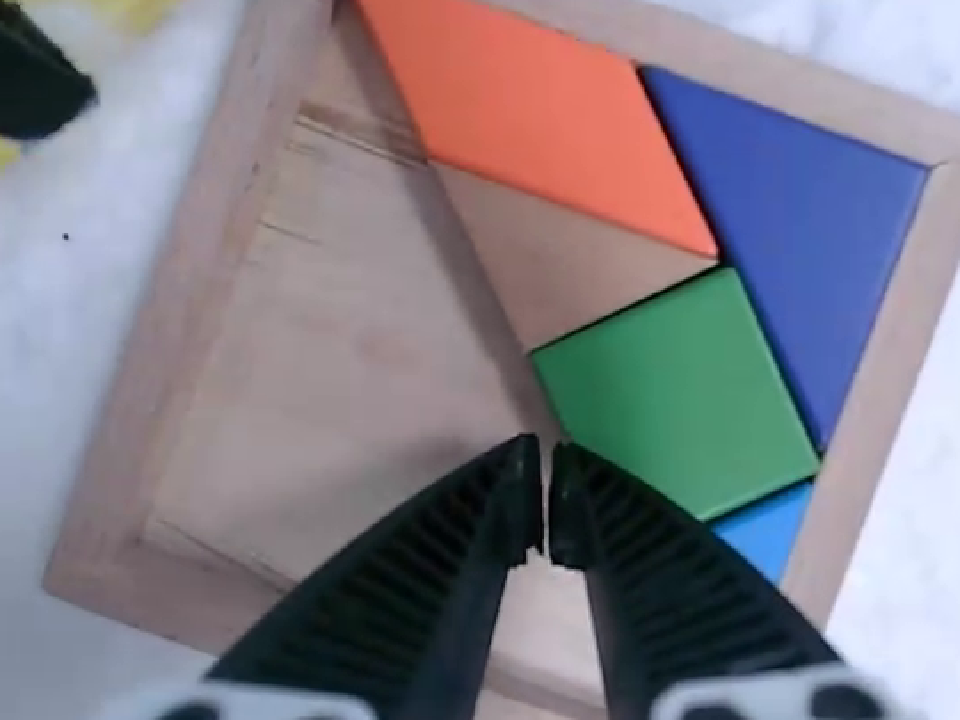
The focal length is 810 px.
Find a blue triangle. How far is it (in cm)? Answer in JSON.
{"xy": [800, 223], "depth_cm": 12.7}
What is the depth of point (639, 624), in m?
0.088
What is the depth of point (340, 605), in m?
0.091
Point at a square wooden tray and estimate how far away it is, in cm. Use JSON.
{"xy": [184, 335], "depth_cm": 13.3}
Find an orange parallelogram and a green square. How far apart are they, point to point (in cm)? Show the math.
Orange parallelogram: at (527, 107), depth ≈ 12.7 cm
Green square: at (676, 390), depth ≈ 12.8 cm
Offset in the image plane ≈ 5.0 cm
Depth offset = 12.8 − 12.7 = 0.1 cm
Distance = √(offset in the image plane² + depth offset²) = √(5.0² + 0.1²) = 5.0 cm
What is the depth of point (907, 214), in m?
0.127
